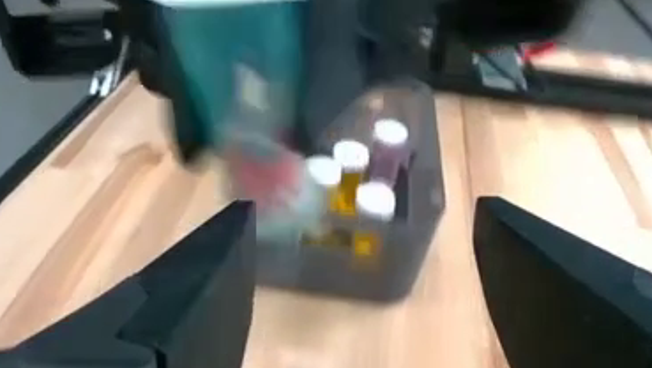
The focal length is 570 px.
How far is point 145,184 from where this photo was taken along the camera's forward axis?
0.483m

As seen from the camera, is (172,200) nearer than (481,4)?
No

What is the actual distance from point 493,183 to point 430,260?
0.130 meters

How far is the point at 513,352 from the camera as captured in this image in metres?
0.094

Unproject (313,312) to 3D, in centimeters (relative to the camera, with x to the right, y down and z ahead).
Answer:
(-0.8, 8.4, 39.2)

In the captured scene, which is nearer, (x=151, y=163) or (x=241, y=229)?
(x=241, y=229)

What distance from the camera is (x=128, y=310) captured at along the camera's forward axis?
0.065 meters

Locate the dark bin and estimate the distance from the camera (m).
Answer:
(363, 177), 0.430 m

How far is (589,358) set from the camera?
0.073 meters

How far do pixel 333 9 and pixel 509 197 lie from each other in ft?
1.416

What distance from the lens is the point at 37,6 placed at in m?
0.166

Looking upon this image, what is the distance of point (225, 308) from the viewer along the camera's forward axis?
0.081 m

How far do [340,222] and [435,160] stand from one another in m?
0.097

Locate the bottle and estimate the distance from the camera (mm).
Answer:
(232,27), 93 mm

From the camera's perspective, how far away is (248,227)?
93 mm

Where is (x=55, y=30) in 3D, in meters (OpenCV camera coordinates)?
(-0.085, -0.048, 0.177)

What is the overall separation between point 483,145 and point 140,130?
0.338m

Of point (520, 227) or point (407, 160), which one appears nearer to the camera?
point (520, 227)

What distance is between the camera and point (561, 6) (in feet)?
0.568
